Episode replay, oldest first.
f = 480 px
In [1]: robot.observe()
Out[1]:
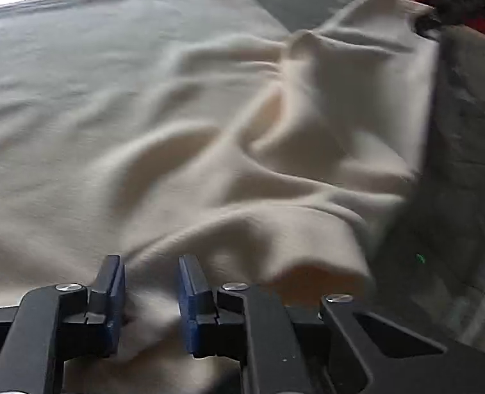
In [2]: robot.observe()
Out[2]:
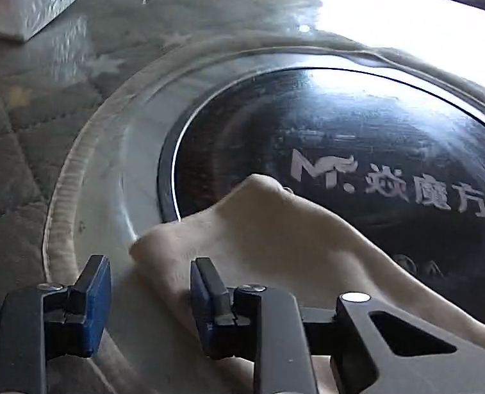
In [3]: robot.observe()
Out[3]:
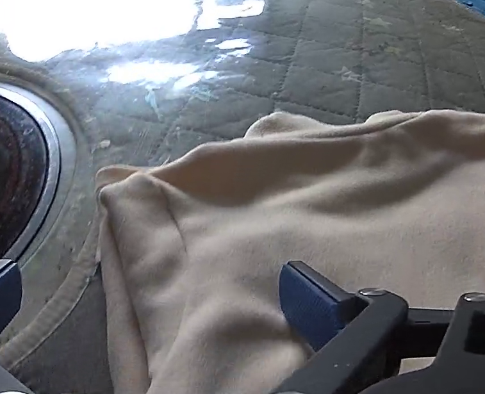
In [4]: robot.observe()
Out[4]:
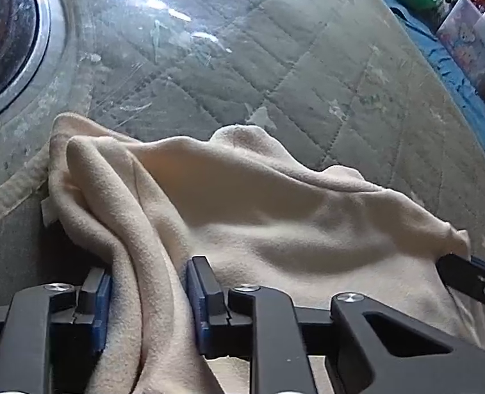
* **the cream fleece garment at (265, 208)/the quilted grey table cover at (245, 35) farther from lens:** The quilted grey table cover.
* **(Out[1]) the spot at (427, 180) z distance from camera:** 24.6 centimeters.
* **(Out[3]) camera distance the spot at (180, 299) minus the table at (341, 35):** -22.8 centimeters.
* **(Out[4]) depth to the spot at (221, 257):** 18.8 centimeters.
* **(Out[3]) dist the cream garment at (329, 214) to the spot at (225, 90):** 14.3 centimeters.
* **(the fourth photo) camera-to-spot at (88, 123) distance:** 19.4 centimeters.
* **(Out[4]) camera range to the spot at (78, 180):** 16.7 centimeters.
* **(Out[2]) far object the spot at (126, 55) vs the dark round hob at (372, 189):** The spot at (126, 55).
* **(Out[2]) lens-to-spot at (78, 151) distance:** 22.1 centimeters.
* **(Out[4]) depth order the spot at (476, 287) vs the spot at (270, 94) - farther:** The spot at (270, 94).
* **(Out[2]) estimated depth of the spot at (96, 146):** 22.5 centimeters.
